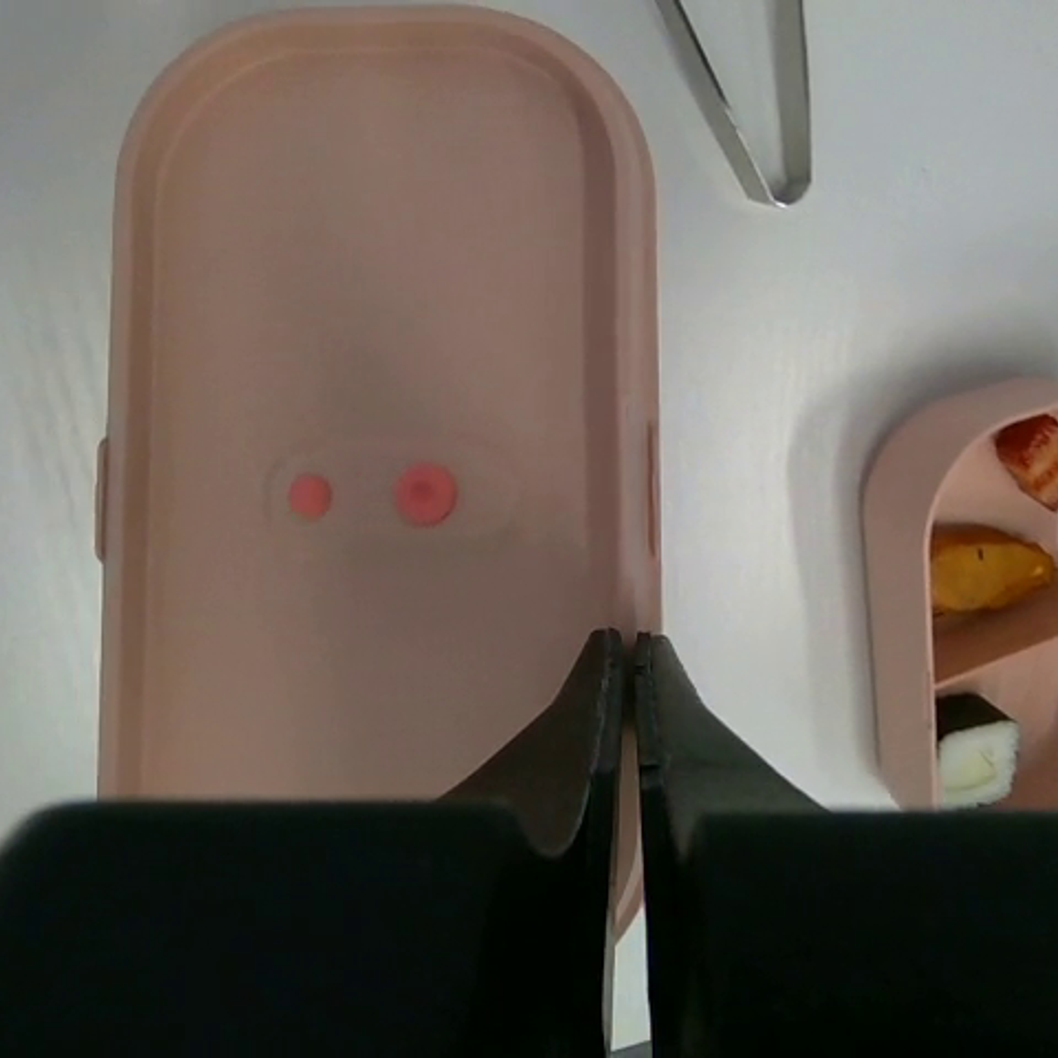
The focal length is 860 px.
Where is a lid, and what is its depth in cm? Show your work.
Location: (382, 441)
Endpoints: (109, 402), (657, 402)
Apparent span = 657 - 109 = 548 px
Real span ≈ 9.9 cm
Distance from the camera = focal length * real span / apparent span = 860 * 9.9 / 548 = 15.5 cm
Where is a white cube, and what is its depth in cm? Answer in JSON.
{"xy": [975, 757], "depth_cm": 34.0}
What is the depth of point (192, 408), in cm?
15.9
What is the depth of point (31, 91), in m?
0.19
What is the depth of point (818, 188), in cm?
26.7
